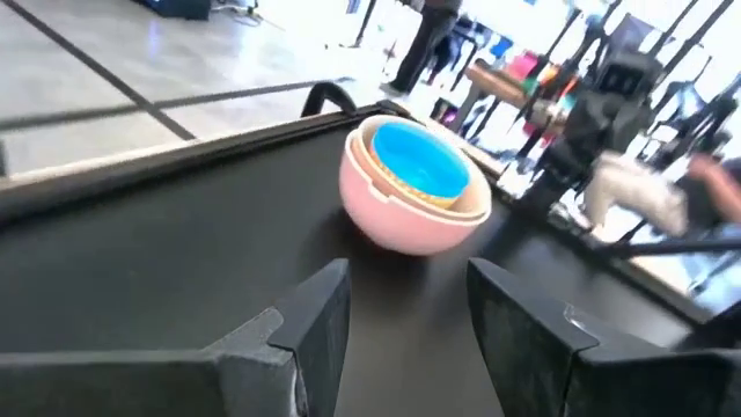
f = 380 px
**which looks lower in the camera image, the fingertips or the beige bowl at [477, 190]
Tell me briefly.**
In the camera image, the fingertips appear lower than the beige bowl at [477, 190].

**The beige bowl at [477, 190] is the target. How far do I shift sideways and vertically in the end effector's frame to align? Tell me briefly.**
It's 114mm right and 75mm down in the gripper's frame.

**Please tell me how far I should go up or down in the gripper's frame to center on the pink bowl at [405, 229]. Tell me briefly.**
Move the gripper 94mm down.

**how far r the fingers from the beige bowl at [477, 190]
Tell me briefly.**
My estimate: 366mm.

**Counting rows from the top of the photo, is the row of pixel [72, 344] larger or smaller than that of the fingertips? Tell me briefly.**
The row number is larger for pixel [72, 344].

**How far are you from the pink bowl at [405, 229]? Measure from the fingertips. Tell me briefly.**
It's 278mm.

